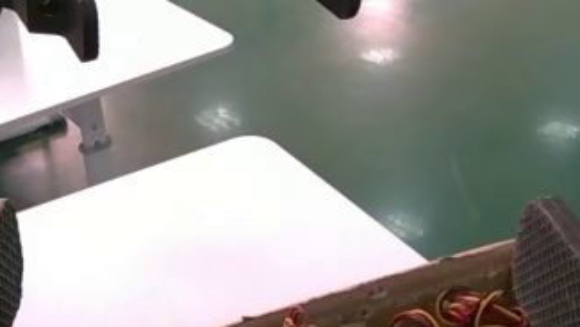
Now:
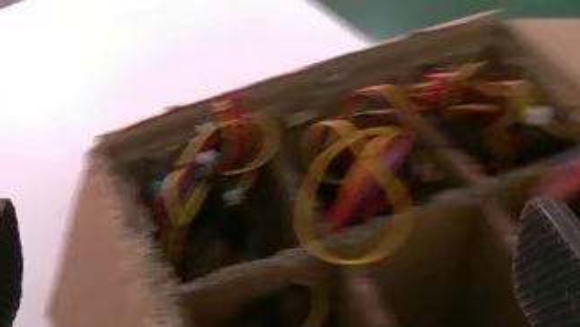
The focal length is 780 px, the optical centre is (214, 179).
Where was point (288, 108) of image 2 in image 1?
[342, 319]
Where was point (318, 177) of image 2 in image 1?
out of view
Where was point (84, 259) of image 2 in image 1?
out of view
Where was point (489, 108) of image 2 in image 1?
out of view
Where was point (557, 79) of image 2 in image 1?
hidden
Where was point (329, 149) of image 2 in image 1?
out of view
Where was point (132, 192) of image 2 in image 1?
out of view
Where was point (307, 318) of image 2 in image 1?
out of view
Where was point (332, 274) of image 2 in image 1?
out of view
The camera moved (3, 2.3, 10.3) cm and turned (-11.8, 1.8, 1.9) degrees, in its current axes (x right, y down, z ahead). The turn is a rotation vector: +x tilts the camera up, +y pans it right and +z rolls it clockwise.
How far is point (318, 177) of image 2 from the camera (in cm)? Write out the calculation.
In image 1: out of view, so can't triangulate
Depth by eye ≈ 40.2 cm
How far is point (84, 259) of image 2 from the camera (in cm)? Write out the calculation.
In image 1: out of view, so can't triangulate
Depth by eye ≈ 43.0 cm
